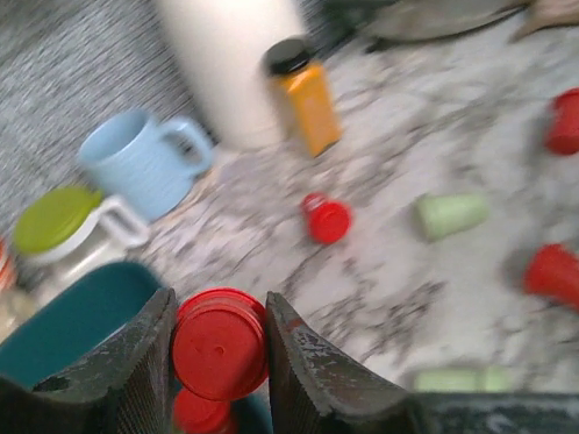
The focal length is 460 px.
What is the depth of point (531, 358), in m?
0.26
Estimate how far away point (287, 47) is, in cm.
40.3
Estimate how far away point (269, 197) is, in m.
0.45
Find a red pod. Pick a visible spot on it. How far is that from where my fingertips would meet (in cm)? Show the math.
Where the fingertips would meet: pixel (210, 300), depth ≈ 15.0 cm
Red pod: pixel (557, 274), depth ≈ 26.0 cm
Forward = object depth - fingertip depth = 26.0 - 15.0 = 11.0 cm
Right of the fingertips ≈ 19.5 cm
Down from the fingertips ≈ -0.2 cm
Total distance = sqrt(forward^2 + right^2 + down^2) = sqrt(11.0^2 + 19.5^2 + (-0.2)^2) = 22.4 cm
